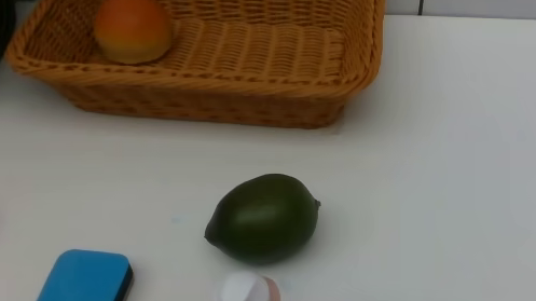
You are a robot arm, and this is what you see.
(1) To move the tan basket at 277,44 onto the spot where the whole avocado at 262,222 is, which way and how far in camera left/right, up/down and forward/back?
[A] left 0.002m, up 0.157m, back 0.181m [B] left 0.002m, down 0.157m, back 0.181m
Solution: [B] left 0.002m, down 0.157m, back 0.181m
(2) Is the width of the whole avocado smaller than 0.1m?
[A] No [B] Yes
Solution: [B] Yes
